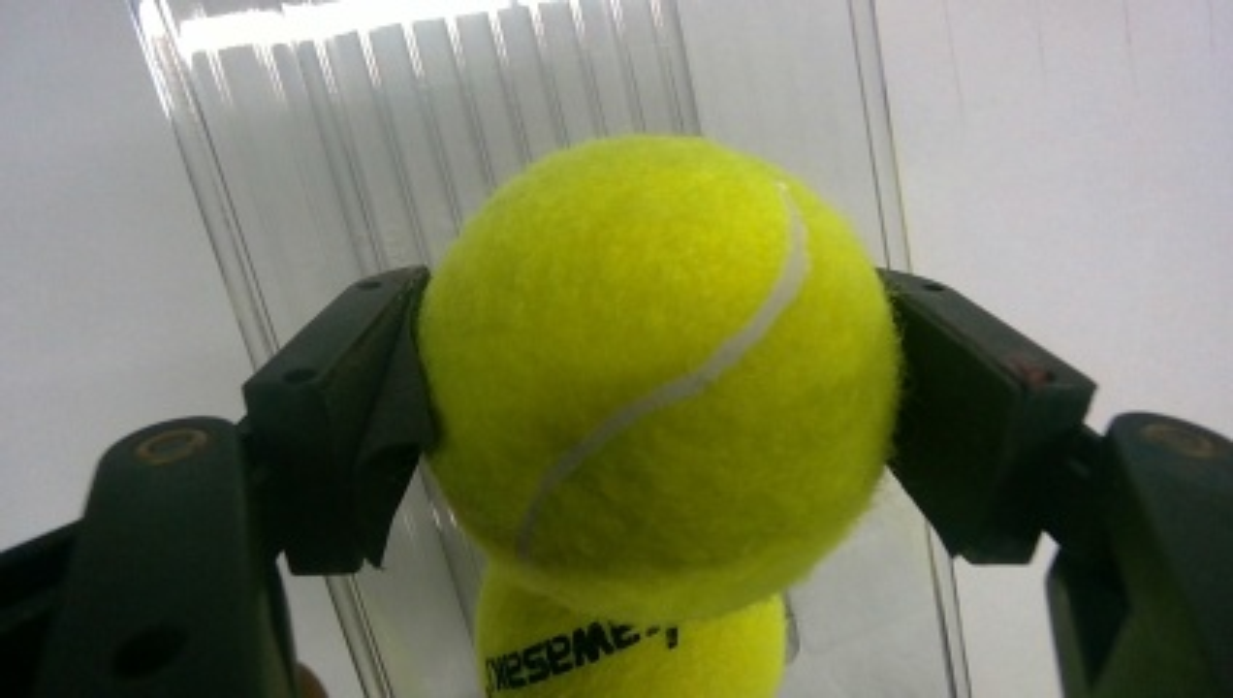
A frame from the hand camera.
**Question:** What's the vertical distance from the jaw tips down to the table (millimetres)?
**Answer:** Approx. 59 millimeters.

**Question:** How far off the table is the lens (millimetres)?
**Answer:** Approx. 163 millimeters.

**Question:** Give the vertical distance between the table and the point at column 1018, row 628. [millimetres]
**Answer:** Approx. 0 millimeters.

